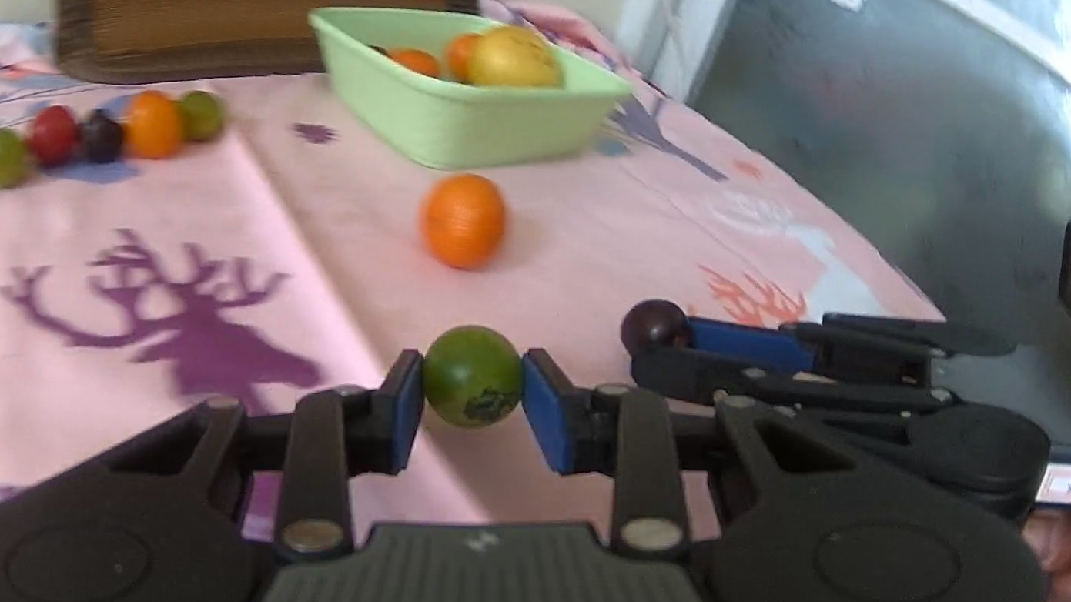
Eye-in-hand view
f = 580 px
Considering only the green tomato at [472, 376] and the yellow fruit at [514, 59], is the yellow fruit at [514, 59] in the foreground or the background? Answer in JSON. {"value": "the background"}
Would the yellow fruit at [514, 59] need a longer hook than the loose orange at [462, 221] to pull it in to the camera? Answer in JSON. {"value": "yes"}
